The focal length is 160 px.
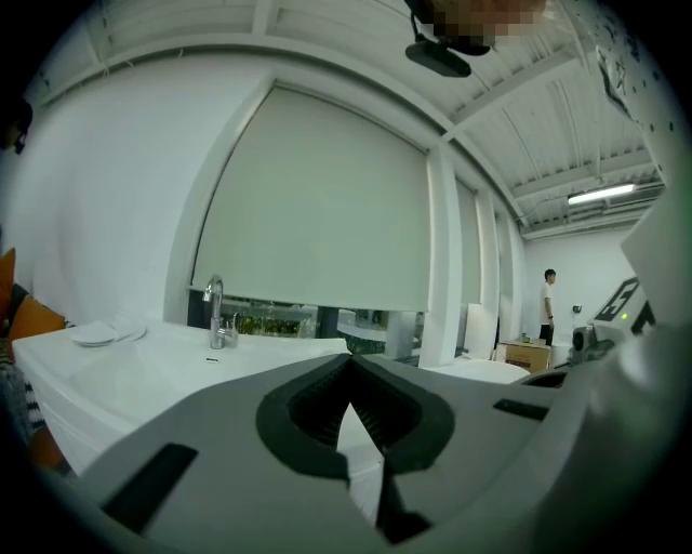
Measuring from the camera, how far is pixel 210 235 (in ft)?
2.109

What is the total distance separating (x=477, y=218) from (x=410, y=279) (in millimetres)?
1564

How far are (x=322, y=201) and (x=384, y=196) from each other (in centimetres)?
46.5

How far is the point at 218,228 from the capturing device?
2.171 feet

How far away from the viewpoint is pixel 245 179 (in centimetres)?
71.3

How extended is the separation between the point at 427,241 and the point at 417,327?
879 millimetres

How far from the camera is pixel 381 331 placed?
1688 millimetres

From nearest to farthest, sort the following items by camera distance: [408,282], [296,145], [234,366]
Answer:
[234,366], [296,145], [408,282]

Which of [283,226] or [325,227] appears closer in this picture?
[283,226]

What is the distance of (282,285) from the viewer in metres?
0.784

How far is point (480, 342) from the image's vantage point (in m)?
1.513

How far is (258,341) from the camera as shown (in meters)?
0.565

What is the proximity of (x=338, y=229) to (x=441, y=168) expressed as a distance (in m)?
1.194

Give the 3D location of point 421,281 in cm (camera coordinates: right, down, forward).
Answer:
(55.7, 6.2, 118.1)

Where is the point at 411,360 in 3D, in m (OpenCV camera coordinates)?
(0.595, 0.825, 1.371)

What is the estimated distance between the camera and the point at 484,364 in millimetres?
1015

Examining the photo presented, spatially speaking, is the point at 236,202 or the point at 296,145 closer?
the point at 236,202

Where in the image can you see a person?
(547, 307)

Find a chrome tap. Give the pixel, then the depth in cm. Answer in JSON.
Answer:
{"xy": [215, 315], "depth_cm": 45.7}
